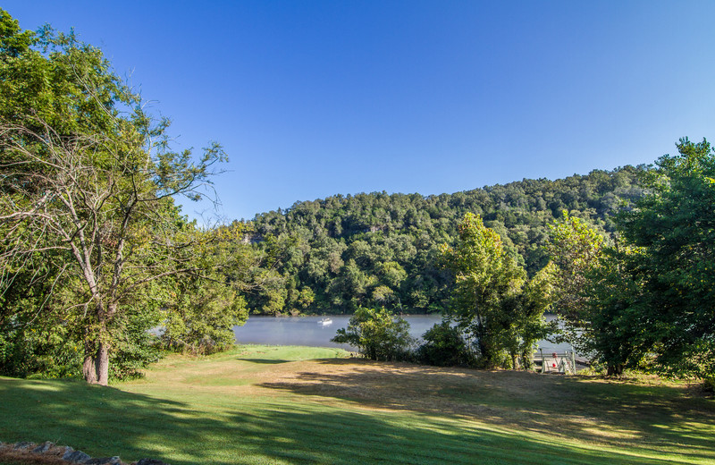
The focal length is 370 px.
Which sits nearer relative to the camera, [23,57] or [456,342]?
[23,57]

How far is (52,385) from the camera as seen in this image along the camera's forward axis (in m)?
8.06

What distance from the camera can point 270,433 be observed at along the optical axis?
621cm

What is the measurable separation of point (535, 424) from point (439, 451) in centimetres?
584

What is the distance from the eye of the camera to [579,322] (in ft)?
59.1

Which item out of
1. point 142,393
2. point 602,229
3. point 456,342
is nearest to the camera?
point 142,393

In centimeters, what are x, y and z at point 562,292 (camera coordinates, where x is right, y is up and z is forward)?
(1058, -311, 1900)

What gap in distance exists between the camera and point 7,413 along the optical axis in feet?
18.7

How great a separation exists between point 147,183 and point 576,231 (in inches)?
792

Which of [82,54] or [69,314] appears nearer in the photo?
[69,314]

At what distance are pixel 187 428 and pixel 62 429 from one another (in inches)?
64.7

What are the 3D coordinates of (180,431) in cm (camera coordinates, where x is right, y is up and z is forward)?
(-274, -307, 570)

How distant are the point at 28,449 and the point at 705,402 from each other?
58.5 feet

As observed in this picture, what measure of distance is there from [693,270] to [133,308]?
57.5 feet

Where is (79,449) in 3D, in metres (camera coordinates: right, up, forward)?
(-3.42, -2.66, 4.53)

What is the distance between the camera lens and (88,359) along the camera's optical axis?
11742 mm

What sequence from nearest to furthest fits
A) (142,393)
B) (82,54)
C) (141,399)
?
(141,399) → (142,393) → (82,54)

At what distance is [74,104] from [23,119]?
192 centimetres

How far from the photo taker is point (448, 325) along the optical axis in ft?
70.6

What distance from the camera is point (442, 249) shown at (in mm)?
22938

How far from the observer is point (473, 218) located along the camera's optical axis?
22609mm

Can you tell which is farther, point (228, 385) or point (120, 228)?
point (228, 385)

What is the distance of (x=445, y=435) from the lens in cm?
773
